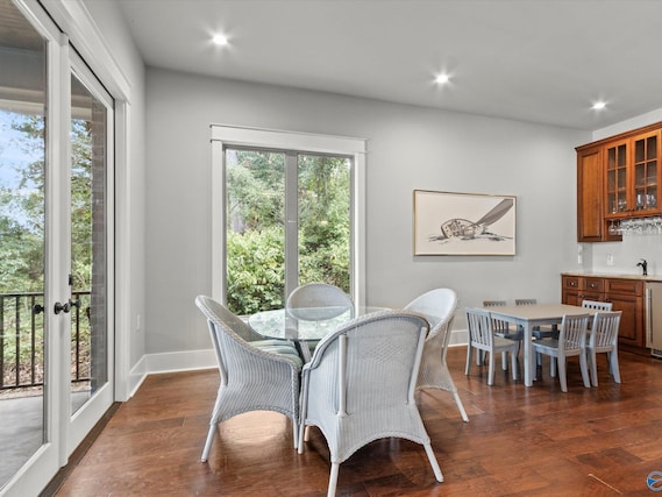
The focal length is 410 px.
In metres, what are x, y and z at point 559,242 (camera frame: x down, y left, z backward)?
(-0.08, -3.09, -5.45)

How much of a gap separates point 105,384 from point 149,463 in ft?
3.19

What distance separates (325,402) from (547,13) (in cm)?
308

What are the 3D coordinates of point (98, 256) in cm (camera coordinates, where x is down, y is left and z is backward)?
(6, 158, -286)

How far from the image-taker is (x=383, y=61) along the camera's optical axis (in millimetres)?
3743

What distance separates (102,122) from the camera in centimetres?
296

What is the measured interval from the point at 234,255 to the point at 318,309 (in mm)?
1312

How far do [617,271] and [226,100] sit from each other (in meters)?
5.22

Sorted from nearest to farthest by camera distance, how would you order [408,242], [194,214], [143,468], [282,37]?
[143,468]
[282,37]
[194,214]
[408,242]

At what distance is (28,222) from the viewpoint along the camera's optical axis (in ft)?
6.32

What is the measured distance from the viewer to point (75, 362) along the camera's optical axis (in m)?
2.49

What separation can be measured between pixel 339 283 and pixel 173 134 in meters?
2.26

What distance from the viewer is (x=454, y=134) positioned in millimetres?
4987

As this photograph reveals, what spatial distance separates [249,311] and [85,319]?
1.80 meters

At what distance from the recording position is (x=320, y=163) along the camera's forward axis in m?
4.55

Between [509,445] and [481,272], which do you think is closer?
[509,445]

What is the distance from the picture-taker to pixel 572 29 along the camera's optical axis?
10.3 feet

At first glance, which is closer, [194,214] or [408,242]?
[194,214]

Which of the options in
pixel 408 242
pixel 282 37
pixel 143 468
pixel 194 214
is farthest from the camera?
pixel 408 242

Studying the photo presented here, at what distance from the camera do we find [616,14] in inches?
116

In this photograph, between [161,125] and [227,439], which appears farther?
[161,125]

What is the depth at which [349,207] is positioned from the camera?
183 inches

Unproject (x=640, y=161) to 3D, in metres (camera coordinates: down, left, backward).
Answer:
(-1.02, -3.63, -4.69)
